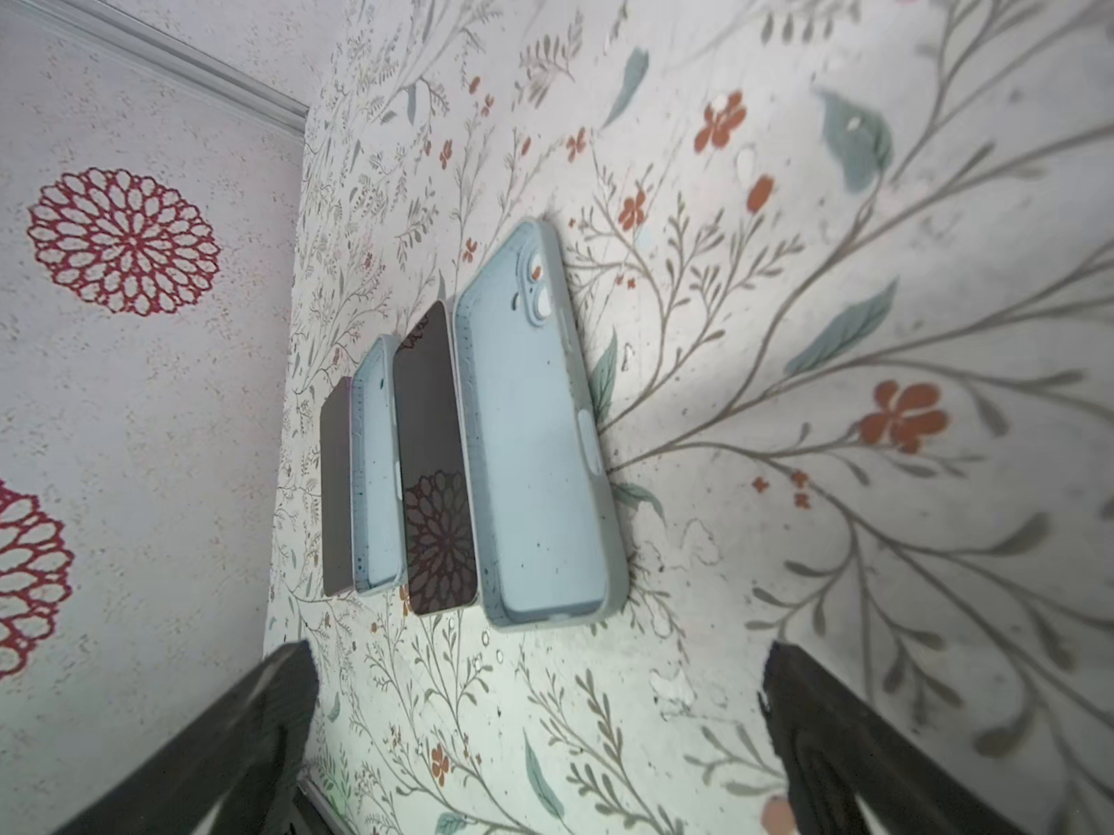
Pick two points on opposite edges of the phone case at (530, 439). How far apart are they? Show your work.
Actual span ≈ 15.7 cm
Edges: (499, 249), (561, 624)
Span in pixels = √((561 − 499)² + (624 − 249)²) = 380 px
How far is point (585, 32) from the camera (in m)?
0.199
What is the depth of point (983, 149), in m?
0.095
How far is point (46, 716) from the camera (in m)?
0.446
